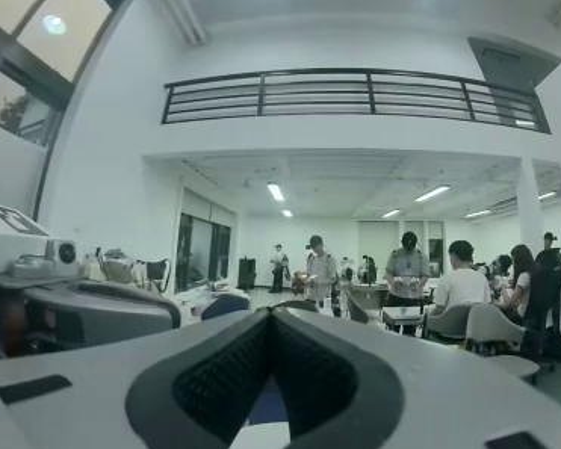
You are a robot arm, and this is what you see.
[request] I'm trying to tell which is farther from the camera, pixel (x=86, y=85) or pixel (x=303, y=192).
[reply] Pixel (x=303, y=192)
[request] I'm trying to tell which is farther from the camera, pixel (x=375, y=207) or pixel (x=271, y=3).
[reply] Pixel (x=375, y=207)
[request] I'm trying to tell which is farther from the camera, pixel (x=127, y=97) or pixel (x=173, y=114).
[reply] Pixel (x=173, y=114)
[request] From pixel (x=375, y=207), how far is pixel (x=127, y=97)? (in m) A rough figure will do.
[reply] 6.1 m
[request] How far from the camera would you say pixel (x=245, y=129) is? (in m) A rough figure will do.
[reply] 2.8 m
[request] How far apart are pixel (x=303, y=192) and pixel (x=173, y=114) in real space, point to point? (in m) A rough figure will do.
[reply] 3.3 m
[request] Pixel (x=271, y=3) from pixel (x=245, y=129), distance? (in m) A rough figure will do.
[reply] 2.5 m
